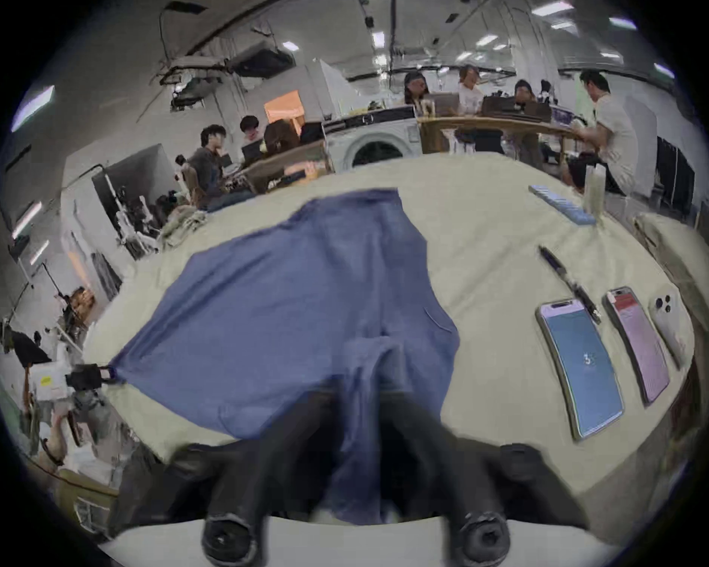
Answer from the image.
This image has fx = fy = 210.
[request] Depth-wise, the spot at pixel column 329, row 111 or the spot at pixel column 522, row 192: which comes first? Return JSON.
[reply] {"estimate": "spot at pixel column 522, row 192"}
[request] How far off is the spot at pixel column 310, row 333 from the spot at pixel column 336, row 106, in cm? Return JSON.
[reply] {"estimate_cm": 655.6}
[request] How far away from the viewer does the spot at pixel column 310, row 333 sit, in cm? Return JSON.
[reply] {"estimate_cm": 23.5}
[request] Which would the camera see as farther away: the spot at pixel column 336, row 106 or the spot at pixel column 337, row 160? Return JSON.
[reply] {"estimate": "spot at pixel column 336, row 106"}
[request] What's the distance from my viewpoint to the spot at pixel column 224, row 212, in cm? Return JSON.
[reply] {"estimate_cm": 100.9}
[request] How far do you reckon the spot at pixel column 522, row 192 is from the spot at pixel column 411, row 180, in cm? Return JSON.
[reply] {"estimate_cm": 31.9}
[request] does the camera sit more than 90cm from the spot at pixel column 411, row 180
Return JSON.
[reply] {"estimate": false}
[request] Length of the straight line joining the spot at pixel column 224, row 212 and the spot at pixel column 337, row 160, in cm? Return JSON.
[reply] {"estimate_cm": 77.6}
